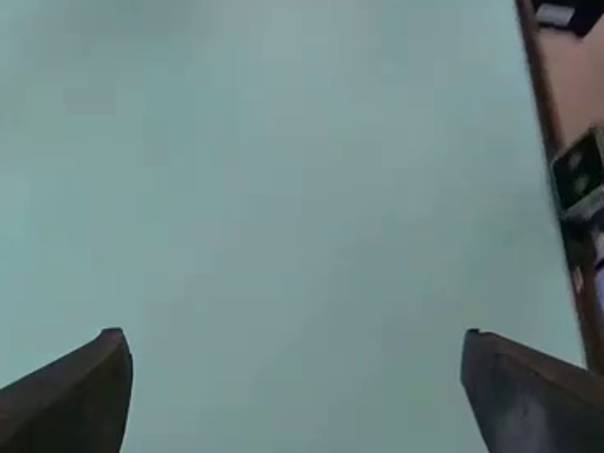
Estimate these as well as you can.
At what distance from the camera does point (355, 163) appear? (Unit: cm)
35.4
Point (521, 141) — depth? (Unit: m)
0.388
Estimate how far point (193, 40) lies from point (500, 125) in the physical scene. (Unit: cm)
22.4
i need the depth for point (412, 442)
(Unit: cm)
27.1
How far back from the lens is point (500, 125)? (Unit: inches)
15.4
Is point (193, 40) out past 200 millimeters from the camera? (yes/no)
yes
